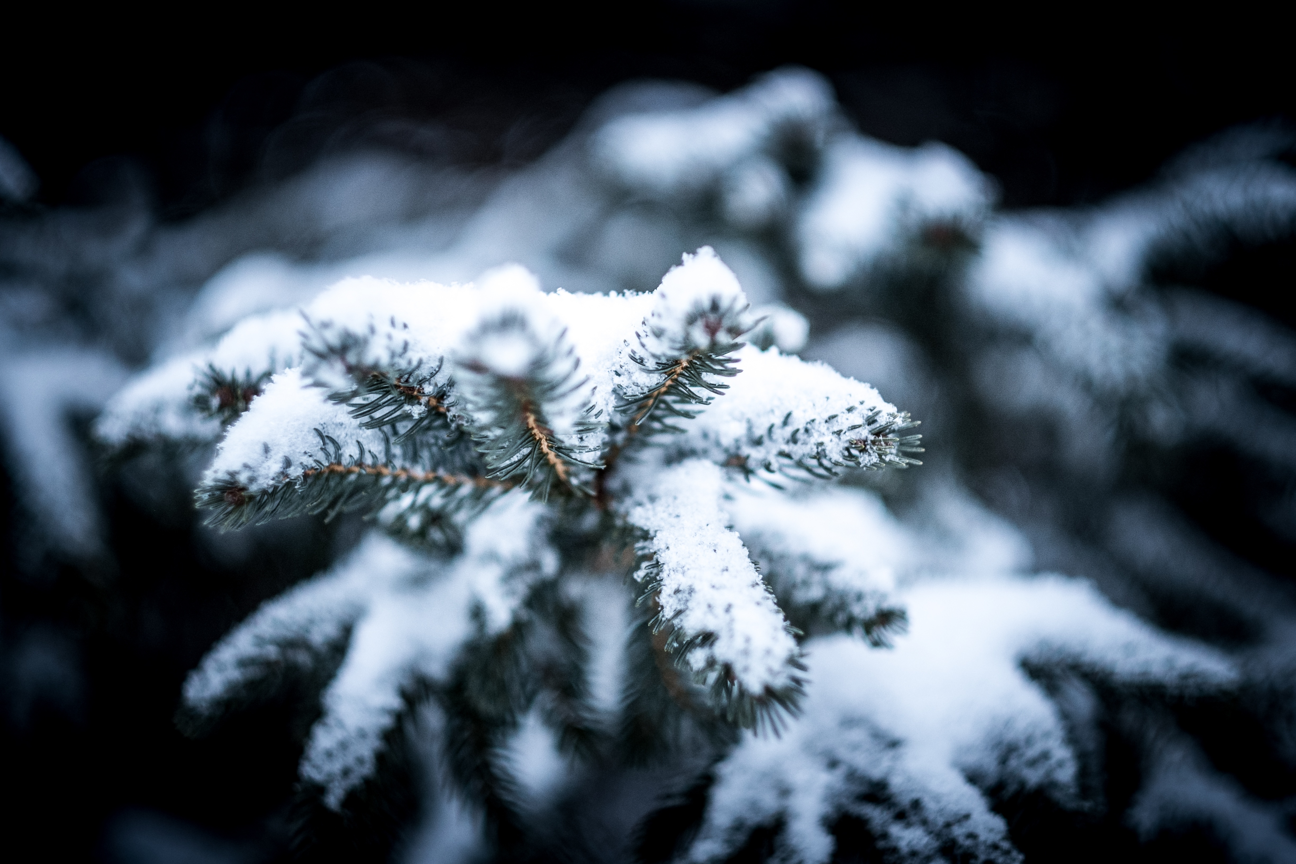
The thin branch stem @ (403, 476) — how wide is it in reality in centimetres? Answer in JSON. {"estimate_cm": 0.3}
